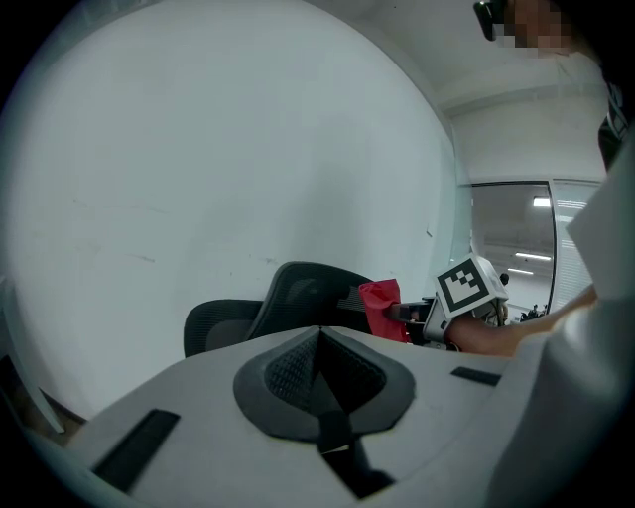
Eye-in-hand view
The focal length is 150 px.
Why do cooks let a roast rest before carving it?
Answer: Resting helps the meat hold on to its juices when it is cut.
depth of the chair at (298, 296)
(Unit: cm)
Answer: Approx. 24 cm
Pick the nearer of the spot at (412, 215) and the spot at (210, 270).
Answer: The spot at (210, 270)
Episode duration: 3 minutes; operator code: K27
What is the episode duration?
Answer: 3 minutes
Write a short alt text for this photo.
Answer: Person using a handheld gripper in an office
depth of the spot at (257, 350)
(Unit: cm)
Answer: Approx. 7 cm
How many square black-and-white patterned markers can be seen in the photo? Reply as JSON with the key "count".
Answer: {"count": 1}
What's the front-to-back distance from the cloth at (381, 307) to the spot at (443, 156), relative to the camera? (Unit: cm)
Answer: Approx. 63 cm
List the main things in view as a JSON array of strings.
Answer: ["white wall", "black chairs", "table", "red item", "gripper", "patterned marker", "person", "window"]
